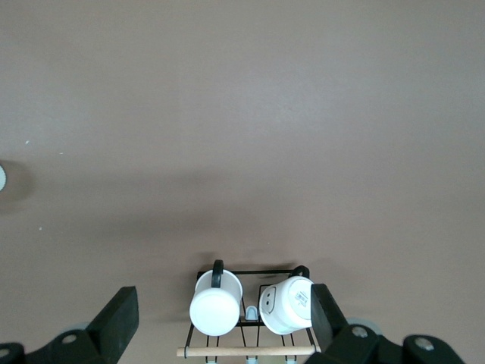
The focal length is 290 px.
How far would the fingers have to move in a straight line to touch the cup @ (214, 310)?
approx. 0.368m
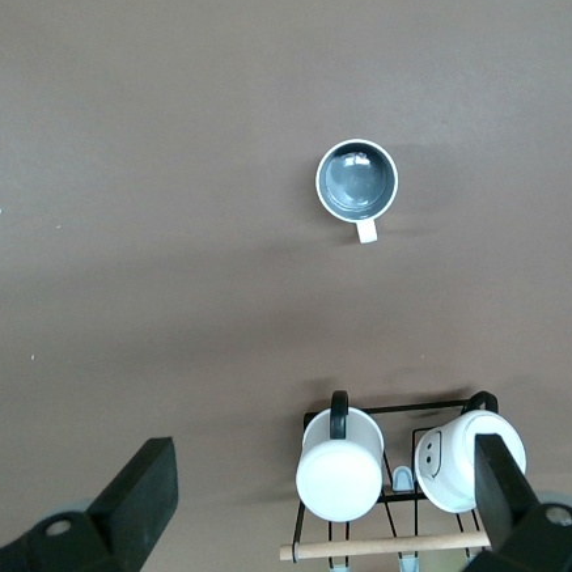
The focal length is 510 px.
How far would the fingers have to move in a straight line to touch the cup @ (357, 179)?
approx. 0.450m
